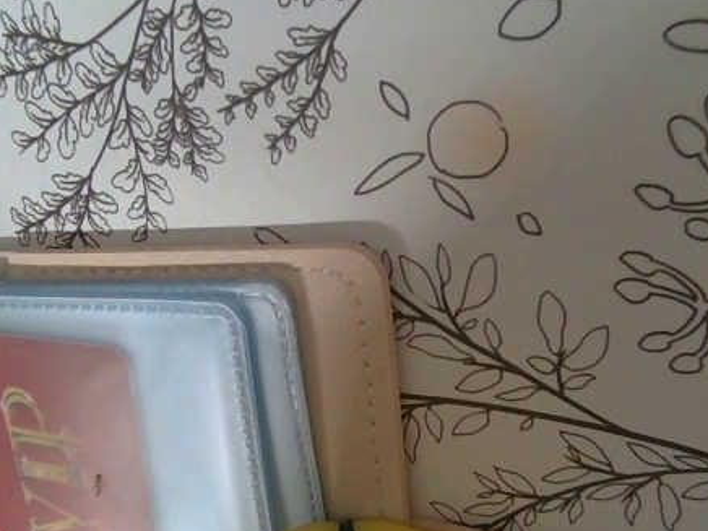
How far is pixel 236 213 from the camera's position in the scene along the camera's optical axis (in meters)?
0.084

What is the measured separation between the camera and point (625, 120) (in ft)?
0.220

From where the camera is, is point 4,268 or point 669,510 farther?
point 4,268

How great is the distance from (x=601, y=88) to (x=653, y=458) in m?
0.044

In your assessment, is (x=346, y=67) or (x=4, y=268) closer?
(x=346, y=67)

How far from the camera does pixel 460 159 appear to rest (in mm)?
73

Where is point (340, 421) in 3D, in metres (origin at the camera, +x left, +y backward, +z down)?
(0.002, -0.084, 0.021)

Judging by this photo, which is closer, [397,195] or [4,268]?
[397,195]

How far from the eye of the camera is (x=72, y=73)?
85mm

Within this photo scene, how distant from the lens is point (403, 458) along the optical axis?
0.285 ft

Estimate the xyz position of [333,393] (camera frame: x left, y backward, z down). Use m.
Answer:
(0.003, -0.083, 0.017)

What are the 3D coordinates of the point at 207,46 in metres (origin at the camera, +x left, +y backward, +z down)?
(0.018, -0.078, -0.027)

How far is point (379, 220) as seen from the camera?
78 millimetres

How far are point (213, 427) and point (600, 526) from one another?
0.053 meters

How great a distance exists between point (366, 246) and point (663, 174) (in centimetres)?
3.4

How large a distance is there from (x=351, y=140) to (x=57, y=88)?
0.042m

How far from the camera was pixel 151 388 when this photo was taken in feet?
0.284

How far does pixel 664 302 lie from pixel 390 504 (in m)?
0.045

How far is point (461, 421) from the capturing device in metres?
0.083

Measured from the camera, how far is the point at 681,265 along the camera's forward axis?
2.74 inches
